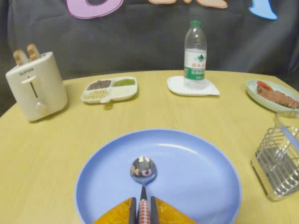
Operator: Which sits further from the lens, the round wooden table at column 19, row 184 or the divided snack dish at column 109, row 89?
(A) the divided snack dish
(B) the round wooden table
Robot: A
Operator: What's the depth to the blue plate at column 192, row 168?
(A) 0.107 metres
(B) 0.222 metres
Robot: B
Operator: How much extra distance from the camera does the cream toaster at column 37, row 86 have compared with the surface at column 77, row 150?
(A) 0.086 metres
(B) 0.055 metres
Robot: B
Operator: how far the round wooden table at column 19, row 184 from the surface at column 54, row 81
(A) 0.282 metres
(B) 0.146 metres
Robot: A
Operator: Distance of the spoon at column 143, row 170 from the lens?
(A) 0.207 metres
(B) 0.393 metres
Robot: A
